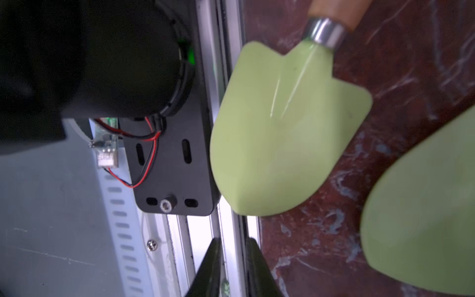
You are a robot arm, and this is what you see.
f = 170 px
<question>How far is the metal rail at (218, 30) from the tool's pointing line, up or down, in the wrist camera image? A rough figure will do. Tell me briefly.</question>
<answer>10 cm up in the wrist view.</answer>
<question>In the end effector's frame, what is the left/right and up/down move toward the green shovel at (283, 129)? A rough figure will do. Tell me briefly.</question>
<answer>Roughly 3 cm to the right and 6 cm up.</answer>
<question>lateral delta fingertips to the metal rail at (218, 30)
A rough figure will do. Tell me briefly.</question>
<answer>Best guess: 1 cm to the left.</answer>
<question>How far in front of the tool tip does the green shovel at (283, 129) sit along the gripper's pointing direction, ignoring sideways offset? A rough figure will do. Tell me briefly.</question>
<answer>Roughly 2 cm ahead of the tips.</answer>
